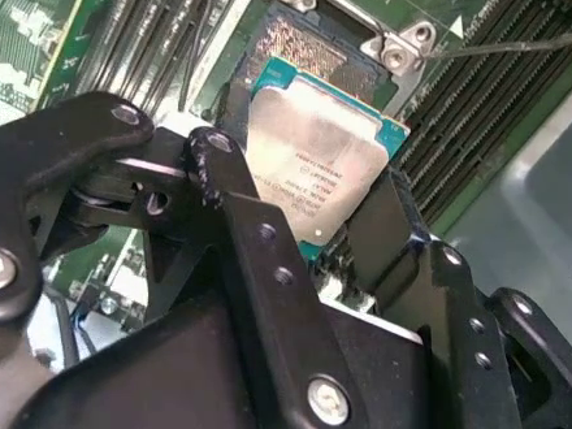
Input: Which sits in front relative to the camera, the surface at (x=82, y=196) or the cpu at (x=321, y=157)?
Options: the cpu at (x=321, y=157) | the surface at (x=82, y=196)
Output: the surface at (x=82, y=196)
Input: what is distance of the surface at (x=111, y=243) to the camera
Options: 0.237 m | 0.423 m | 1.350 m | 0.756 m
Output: 0.237 m
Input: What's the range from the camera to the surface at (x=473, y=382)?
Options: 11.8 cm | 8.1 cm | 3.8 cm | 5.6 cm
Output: 8.1 cm
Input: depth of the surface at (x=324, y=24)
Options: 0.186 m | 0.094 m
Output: 0.186 m
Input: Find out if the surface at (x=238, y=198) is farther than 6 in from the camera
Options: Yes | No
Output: No
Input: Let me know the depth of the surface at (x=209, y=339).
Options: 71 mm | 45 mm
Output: 71 mm
